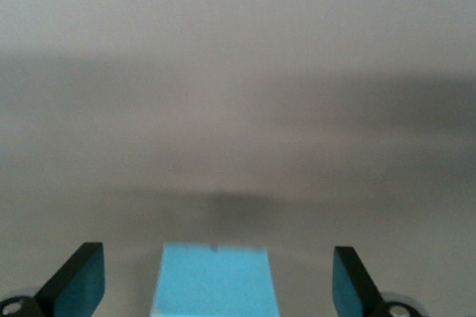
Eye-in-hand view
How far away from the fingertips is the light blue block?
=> roughly 17 mm
